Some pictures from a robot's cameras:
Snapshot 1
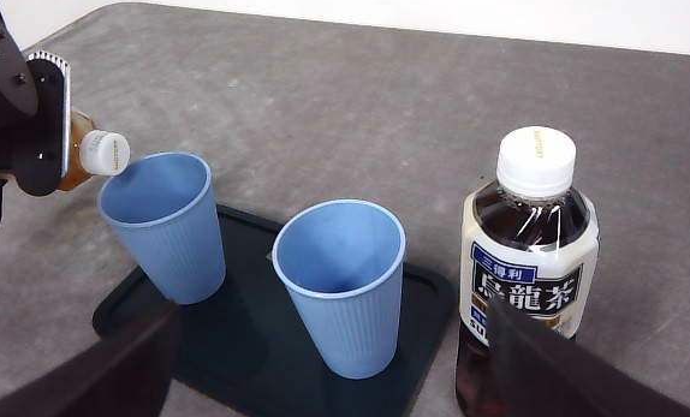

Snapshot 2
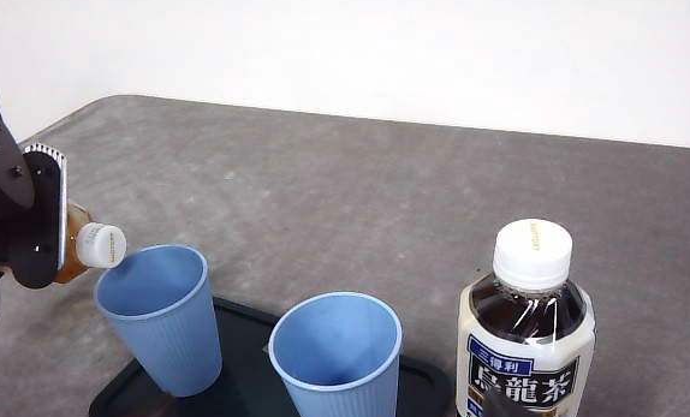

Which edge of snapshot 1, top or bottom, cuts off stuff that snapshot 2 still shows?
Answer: Top.
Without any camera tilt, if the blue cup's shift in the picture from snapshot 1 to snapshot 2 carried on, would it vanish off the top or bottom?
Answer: Bottom.
